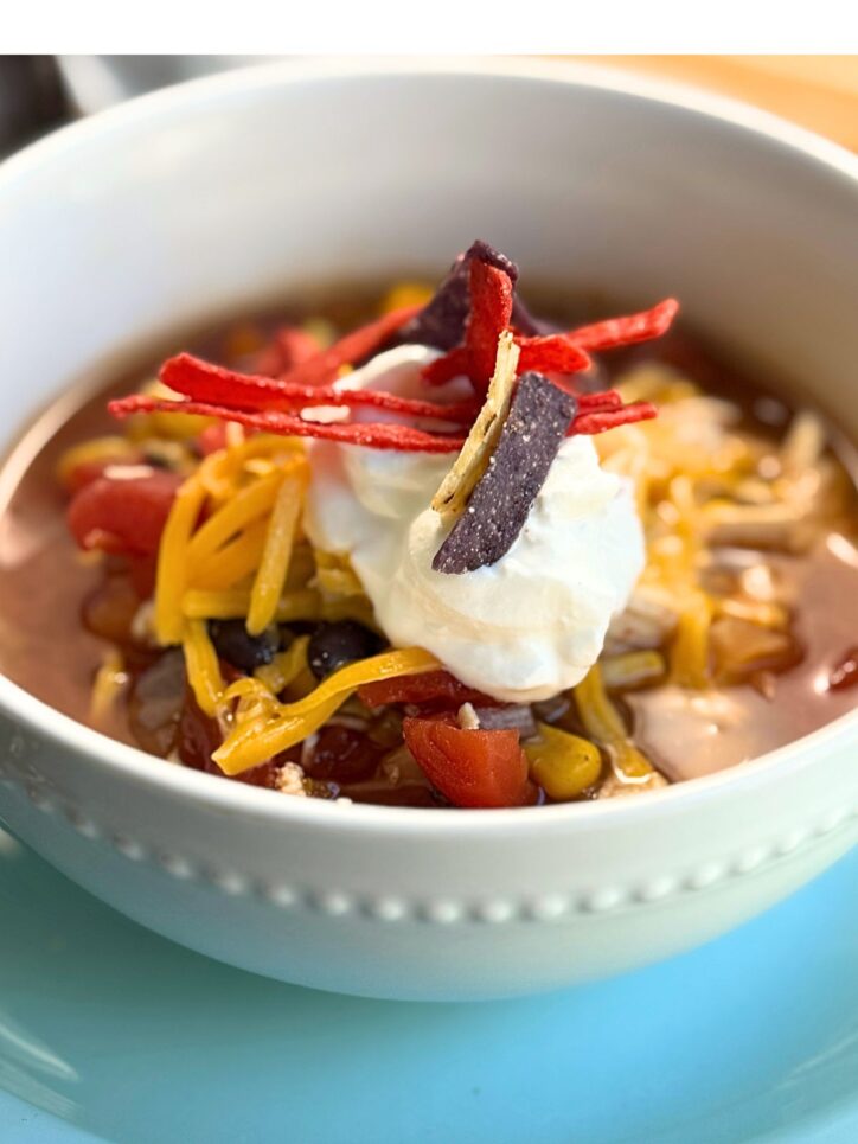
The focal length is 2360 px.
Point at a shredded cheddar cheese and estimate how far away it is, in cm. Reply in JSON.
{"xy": [312, 709], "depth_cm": 34.4}
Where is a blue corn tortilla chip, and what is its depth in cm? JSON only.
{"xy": [508, 477], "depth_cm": 33.0}
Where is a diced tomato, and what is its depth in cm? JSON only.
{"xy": [422, 691], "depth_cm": 34.7}
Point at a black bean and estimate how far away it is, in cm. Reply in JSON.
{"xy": [340, 646], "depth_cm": 35.5}
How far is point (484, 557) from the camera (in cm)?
33.0
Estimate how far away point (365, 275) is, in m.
0.46
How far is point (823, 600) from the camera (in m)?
0.39
